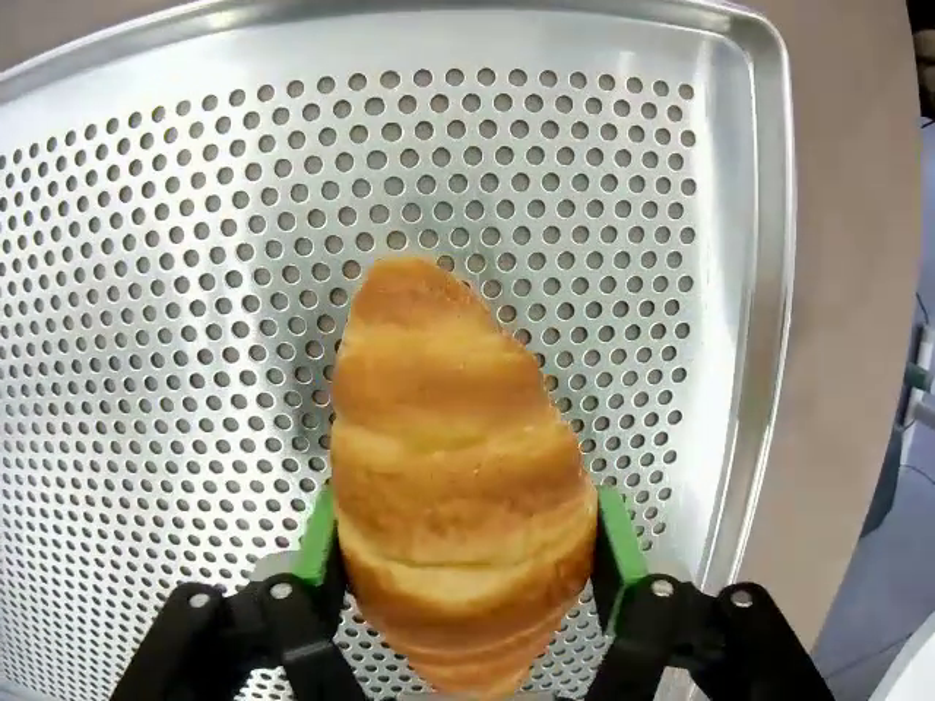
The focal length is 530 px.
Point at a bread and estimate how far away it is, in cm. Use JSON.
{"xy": [465, 500], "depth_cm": 10.3}
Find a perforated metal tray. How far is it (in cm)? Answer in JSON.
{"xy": [212, 164], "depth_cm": 12.2}
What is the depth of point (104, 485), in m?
0.147
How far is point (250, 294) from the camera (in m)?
0.134
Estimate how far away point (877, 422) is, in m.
0.170
